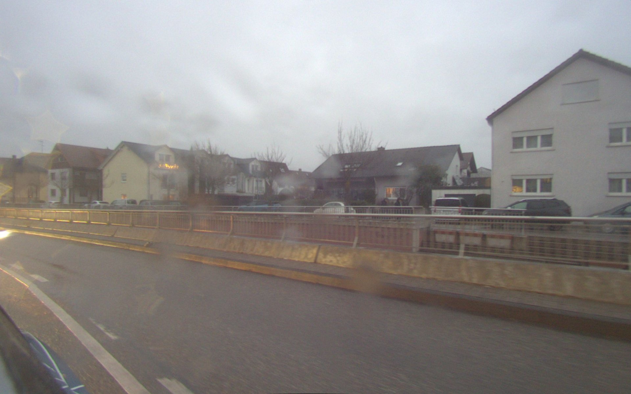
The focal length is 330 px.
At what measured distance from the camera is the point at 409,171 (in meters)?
32.2

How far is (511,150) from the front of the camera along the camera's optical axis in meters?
21.4

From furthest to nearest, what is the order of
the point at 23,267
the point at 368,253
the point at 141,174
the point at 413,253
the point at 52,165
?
the point at 52,165 → the point at 141,174 → the point at 368,253 → the point at 413,253 → the point at 23,267

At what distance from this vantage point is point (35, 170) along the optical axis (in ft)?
192

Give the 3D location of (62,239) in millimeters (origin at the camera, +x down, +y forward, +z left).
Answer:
(1758, 13440, 10163)

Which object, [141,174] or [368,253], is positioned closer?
[368,253]

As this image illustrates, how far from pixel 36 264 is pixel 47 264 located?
361 mm

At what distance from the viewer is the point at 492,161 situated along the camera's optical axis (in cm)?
2220

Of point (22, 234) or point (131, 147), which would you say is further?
point (131, 147)

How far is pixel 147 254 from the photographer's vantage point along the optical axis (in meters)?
9.51

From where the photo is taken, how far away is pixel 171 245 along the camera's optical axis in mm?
10020

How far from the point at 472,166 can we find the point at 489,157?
34735mm

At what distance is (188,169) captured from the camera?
42.3 metres

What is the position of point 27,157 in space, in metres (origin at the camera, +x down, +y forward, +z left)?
(-7.02, 60.94, 52.69)

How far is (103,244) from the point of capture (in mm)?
11636

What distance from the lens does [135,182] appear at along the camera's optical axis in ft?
147

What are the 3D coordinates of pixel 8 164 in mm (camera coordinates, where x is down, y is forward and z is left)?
(-7486, 79481, 73369)

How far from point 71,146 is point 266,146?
49565 millimetres

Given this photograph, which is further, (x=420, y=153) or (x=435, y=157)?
(x=420, y=153)

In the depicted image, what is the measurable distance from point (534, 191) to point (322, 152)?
13.9m

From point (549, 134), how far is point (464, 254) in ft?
42.4

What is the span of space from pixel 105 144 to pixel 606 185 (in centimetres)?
7089

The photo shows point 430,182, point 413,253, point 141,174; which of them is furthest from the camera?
point 141,174
